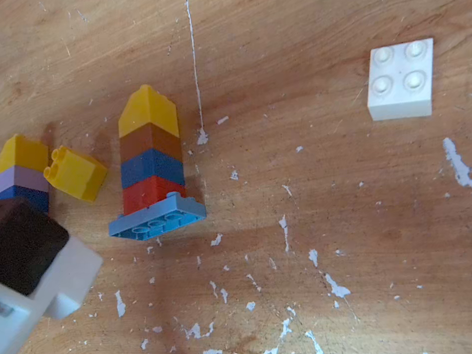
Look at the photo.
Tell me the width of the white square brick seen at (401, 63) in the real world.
Approximately 0.032 m.
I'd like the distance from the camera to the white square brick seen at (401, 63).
Depth: 0.180 m.
